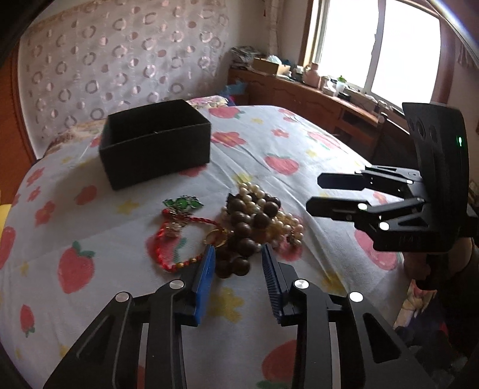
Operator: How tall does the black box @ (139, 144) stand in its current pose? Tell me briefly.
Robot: It's 5.7 cm tall.
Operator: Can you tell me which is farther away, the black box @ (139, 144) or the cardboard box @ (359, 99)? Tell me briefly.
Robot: The cardboard box.
